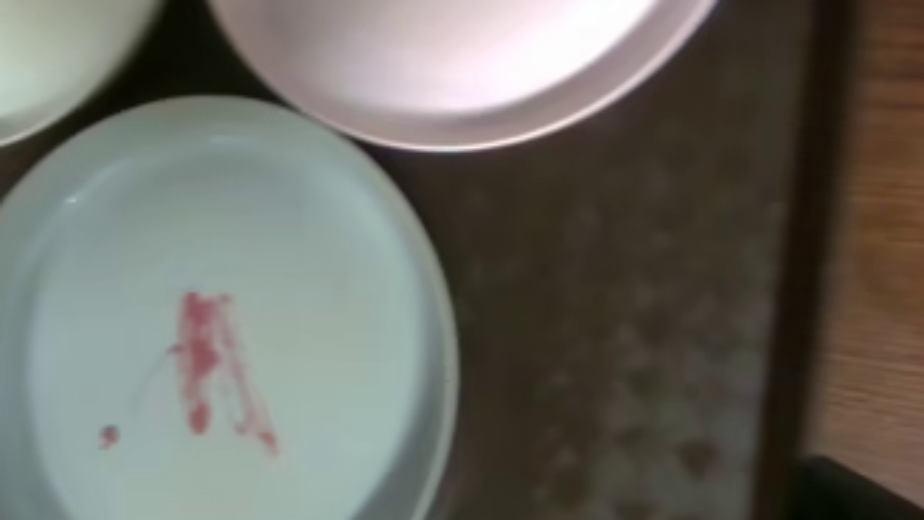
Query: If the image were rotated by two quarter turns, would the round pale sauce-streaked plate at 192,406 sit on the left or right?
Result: Right.
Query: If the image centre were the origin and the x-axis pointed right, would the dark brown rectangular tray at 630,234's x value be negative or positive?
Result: Positive.
